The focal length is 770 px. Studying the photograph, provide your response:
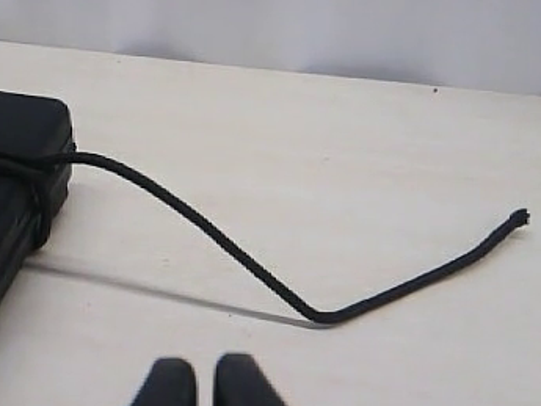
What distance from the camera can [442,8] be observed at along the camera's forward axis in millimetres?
691

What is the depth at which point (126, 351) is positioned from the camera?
0.383 metres

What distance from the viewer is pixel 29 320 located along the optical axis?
0.392 metres

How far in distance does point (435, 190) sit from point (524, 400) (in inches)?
7.86

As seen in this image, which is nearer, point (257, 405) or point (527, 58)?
point (257, 405)

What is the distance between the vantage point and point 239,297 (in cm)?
43.2

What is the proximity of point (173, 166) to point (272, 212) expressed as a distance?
85mm

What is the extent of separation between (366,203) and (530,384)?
173 millimetres

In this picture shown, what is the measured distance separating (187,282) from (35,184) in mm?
102

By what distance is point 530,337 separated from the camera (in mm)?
438

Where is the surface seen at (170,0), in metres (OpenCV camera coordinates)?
(-0.090, -0.182, 0.698)

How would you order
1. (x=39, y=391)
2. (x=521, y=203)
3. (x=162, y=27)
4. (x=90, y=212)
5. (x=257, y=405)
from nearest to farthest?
(x=257, y=405), (x=39, y=391), (x=90, y=212), (x=521, y=203), (x=162, y=27)

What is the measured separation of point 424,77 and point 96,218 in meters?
0.369

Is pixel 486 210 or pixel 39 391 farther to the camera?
pixel 486 210

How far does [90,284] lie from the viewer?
1.390 feet

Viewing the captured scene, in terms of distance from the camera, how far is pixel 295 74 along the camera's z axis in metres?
0.716

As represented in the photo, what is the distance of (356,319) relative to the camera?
430mm

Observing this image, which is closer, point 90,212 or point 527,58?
point 90,212

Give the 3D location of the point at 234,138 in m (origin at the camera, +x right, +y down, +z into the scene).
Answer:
(-0.028, -0.049, 0.595)

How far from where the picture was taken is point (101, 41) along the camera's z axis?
715 mm

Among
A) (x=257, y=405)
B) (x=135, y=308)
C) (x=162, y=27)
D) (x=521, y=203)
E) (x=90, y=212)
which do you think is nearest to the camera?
(x=257, y=405)

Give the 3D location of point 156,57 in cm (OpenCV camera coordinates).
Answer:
(-10.7, -13.7, 72.3)

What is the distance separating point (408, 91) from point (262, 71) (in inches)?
5.12
